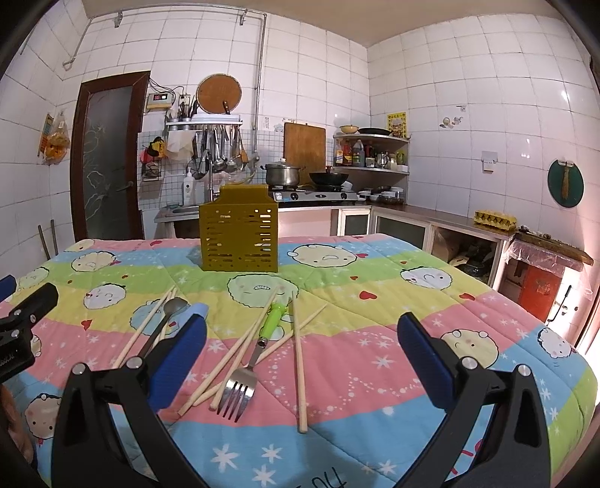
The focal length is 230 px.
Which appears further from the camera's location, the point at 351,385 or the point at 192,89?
the point at 192,89

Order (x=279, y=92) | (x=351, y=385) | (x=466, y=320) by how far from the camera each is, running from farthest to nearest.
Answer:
(x=279, y=92)
(x=466, y=320)
(x=351, y=385)

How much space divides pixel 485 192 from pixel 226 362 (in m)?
1.991

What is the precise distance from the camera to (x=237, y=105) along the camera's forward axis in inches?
61.96

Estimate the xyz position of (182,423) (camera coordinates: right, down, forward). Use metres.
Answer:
(-0.095, 0.142, 0.125)

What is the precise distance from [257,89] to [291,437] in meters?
2.100

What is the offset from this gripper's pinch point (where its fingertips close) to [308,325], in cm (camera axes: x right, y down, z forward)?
(0.8, 6.1, 14.5)

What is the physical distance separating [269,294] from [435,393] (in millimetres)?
304

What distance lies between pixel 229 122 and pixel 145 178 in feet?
2.479

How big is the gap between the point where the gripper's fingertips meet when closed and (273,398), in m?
0.105

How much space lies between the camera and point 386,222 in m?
1.666

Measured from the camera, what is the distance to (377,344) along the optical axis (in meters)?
0.231

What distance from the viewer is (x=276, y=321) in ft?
0.900

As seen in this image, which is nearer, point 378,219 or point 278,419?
point 278,419

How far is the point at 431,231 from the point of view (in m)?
1.322

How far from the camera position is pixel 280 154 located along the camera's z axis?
187.8 centimetres

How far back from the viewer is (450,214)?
1632 mm

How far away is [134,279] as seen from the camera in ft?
1.164

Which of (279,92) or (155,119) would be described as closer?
(155,119)

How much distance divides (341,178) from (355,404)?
171.8 centimetres

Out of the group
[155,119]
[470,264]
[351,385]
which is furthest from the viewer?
[155,119]

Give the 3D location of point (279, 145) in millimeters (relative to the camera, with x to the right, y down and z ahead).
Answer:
(-180, -870, 1854)

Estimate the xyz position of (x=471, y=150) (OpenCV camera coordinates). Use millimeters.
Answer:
(1393, -784, 1382)

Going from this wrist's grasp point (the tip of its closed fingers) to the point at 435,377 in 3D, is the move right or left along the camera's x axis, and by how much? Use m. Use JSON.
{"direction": "right", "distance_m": 0.048}

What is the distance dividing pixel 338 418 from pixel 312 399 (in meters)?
0.029

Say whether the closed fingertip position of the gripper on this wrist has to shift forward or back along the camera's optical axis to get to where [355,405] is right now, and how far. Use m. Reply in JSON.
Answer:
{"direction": "forward", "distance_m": 0.027}

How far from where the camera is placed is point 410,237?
1487mm
